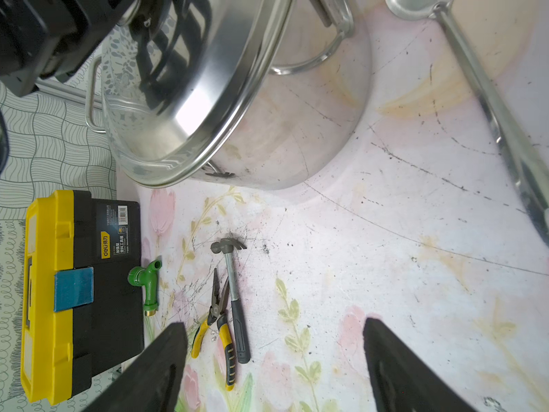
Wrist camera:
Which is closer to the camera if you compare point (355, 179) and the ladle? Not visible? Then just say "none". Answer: Of point (355, 179) and the ladle, the lower depth value goes to the ladle.
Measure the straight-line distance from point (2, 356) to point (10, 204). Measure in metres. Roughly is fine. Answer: As the crow flies, point (2, 356) to point (10, 204) is 0.31 m.
